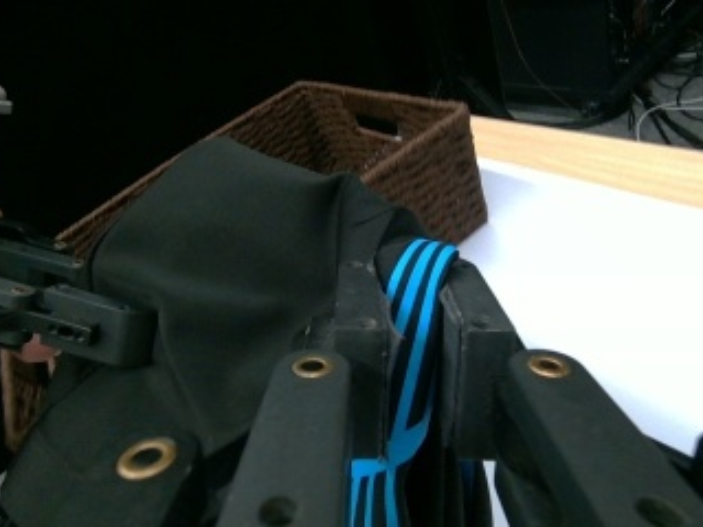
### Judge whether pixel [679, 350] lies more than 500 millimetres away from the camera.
no

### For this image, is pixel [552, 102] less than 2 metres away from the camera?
yes

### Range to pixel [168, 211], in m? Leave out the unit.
0.181

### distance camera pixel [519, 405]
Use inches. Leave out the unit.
2.6

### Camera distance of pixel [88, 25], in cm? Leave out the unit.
100.4

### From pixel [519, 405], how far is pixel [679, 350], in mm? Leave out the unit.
290

